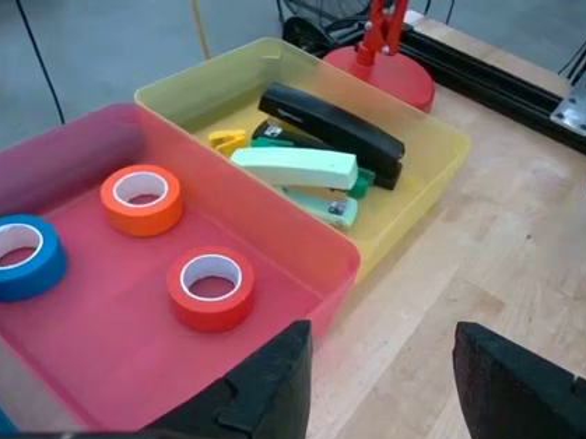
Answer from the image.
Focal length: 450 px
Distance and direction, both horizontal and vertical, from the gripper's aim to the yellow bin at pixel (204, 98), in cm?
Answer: Left 14.7 cm and up 5.0 cm.
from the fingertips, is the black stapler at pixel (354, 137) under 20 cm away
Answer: Nope.
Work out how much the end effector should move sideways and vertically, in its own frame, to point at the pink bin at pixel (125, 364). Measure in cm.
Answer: Left 15.5 cm and down 11.7 cm.
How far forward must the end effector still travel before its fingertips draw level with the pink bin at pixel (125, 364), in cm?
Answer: 16.5 cm.
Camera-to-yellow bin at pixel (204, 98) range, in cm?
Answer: 45.8 cm.
